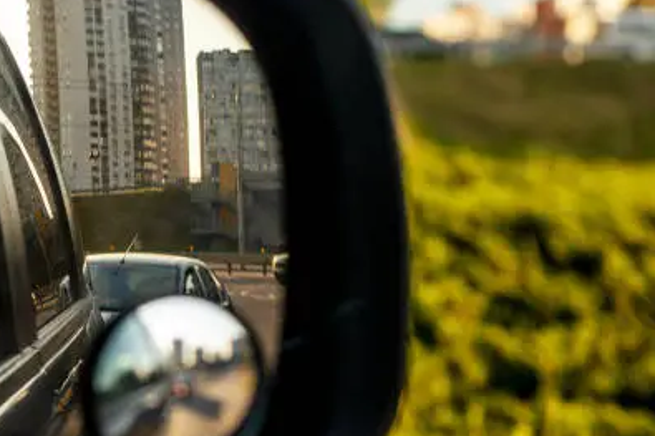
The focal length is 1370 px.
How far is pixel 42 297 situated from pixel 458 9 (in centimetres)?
1262

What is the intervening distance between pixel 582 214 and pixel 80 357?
5.93 m

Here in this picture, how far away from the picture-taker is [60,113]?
57.8 inches

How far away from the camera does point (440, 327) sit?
24.3ft

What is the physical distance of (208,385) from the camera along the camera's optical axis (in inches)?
56.4

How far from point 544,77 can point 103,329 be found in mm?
10454

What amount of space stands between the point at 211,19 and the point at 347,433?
1.69ft

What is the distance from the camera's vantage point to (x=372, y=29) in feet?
5.58

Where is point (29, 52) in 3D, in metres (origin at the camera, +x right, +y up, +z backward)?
(-0.31, 0.17, -1.46)

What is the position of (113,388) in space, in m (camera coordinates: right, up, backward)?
(-0.21, -0.17, -1.37)

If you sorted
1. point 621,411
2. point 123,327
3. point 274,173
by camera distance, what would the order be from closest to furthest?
point 123,327 → point 274,173 → point 621,411

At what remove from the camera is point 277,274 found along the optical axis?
1.66 m

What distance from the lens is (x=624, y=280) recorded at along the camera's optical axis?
6.83 metres

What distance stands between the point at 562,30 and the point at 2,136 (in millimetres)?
26025

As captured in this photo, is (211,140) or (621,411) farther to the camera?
(621,411)

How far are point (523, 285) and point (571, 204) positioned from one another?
0.50 m

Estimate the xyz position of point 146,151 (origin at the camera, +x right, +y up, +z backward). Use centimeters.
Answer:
(-20, 7, -151)

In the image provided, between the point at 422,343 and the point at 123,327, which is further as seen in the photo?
the point at 422,343

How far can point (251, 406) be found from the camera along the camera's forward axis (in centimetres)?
158

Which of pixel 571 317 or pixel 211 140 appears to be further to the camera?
pixel 571 317

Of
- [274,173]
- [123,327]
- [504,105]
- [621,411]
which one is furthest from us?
[504,105]

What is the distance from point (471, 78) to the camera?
38.7 feet

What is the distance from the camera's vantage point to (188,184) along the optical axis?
1.52m
